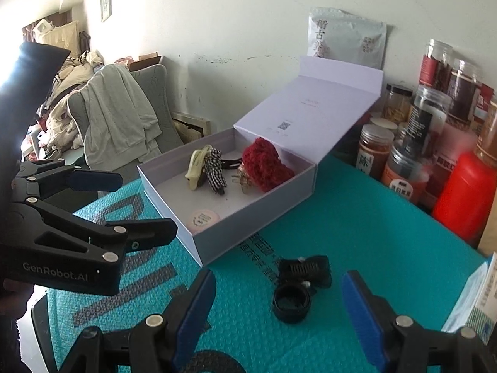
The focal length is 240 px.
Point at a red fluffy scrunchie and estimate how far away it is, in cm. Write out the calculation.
Position in the image: (263, 165)
Edges: (250, 177), (278, 155)
Size in the image = √((278 − 250)² + (177 − 155)²) = 36 px
True size ≈ 5.7 cm
Depth = focal length × true size / size in the image = 240 × 5.7 / 36 = 38.0 cm
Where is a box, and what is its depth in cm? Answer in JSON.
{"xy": [304, 120], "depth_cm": 43.7}
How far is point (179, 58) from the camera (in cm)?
85.5
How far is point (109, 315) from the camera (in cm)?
22.1
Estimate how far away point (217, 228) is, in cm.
27.9
